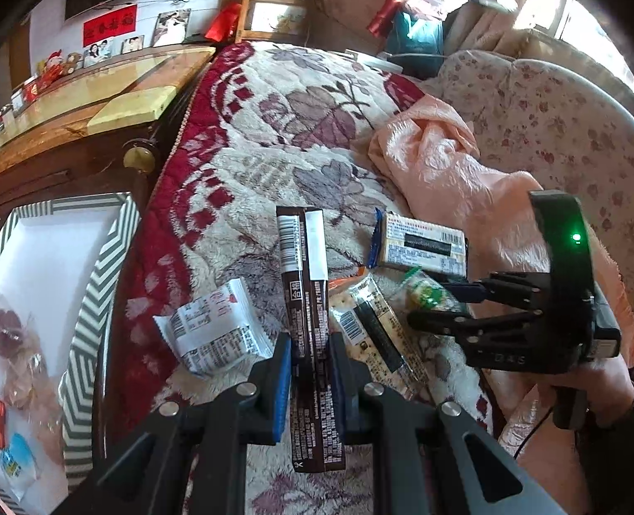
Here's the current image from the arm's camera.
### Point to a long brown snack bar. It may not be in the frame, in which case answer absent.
(308, 321)

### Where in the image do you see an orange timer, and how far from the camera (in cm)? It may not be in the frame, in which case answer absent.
absent

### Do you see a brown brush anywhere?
No

